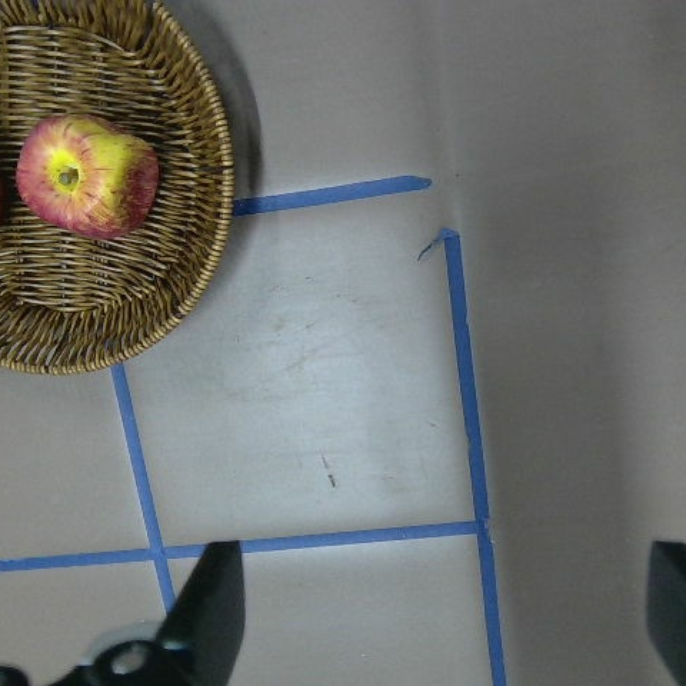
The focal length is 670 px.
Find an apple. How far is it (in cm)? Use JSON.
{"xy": [89, 175], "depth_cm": 35.9}
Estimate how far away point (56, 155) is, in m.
0.359
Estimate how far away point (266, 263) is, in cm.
43.5
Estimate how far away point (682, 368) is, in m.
0.429
